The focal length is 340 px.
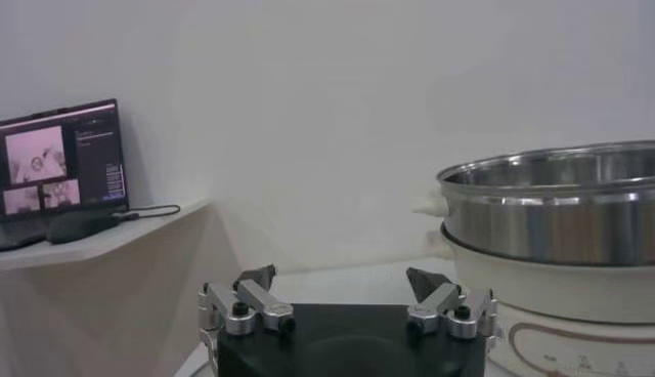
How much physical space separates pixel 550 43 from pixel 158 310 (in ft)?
3.553

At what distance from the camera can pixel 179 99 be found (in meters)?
0.790

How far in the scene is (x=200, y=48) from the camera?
0.767 metres

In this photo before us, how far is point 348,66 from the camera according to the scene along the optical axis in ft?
2.365

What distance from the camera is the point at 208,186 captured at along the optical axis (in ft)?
2.648

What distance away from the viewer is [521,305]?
0.356 metres

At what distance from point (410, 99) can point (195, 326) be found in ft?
2.493

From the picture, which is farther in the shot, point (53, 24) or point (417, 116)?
point (53, 24)

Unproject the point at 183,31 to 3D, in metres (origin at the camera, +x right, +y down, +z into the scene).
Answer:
(-0.334, -0.364, 0.768)

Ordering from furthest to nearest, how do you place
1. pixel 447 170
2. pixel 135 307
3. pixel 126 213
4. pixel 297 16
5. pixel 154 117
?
pixel 135 307 → pixel 154 117 → pixel 297 16 → pixel 126 213 → pixel 447 170

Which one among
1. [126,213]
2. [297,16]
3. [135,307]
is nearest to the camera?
[126,213]

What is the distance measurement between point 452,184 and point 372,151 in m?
0.354

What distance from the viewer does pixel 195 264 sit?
837mm

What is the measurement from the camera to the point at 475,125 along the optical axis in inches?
27.35

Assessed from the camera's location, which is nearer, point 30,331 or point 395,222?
point 395,222

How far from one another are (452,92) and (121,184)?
0.768 m

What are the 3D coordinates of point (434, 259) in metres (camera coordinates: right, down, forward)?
(0.225, 0.149, 0.718)

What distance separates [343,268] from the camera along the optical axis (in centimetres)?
75.1

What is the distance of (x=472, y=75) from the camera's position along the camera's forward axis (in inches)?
26.91

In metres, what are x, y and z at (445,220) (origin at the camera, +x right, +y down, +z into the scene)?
(0.153, 0.040, 0.442)

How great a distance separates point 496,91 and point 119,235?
2.433 ft

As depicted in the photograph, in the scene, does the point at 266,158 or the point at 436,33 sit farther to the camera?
the point at 266,158

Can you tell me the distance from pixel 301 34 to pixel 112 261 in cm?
73.9
